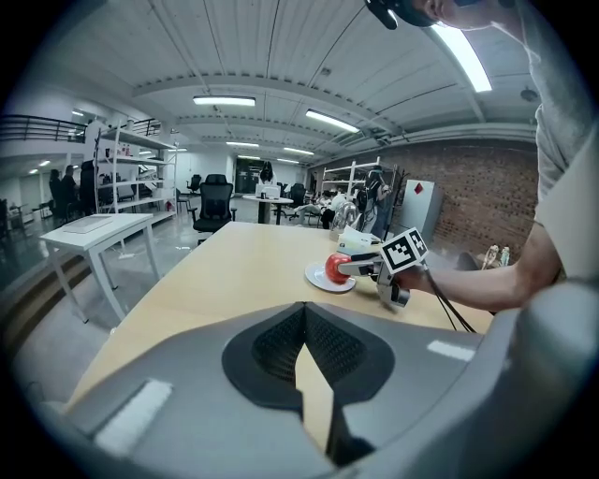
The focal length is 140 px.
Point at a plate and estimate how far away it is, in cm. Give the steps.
Position in the image: (314, 271)
Opposite edges: (305, 268), (350, 289)
Apparent size = sqrt((350 - 305)**2 + (289 - 268)**2) = 50 px
Actual size ~ 13.9 cm
Distance from the camera = focal length * actual size / apparent size = 140 * 13.9 / 50 = 38.9 cm
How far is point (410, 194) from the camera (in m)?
1.940
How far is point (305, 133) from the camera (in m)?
3.360
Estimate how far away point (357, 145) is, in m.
3.352
